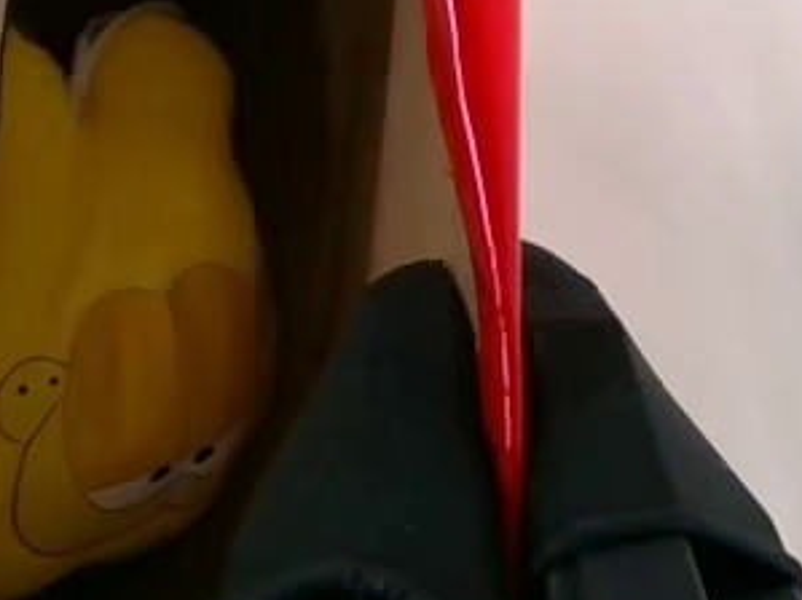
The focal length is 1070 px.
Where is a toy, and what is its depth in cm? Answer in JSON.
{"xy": [100, 397], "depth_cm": 16.0}
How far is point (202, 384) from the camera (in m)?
0.177
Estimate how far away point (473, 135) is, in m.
0.075
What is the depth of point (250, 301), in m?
0.190
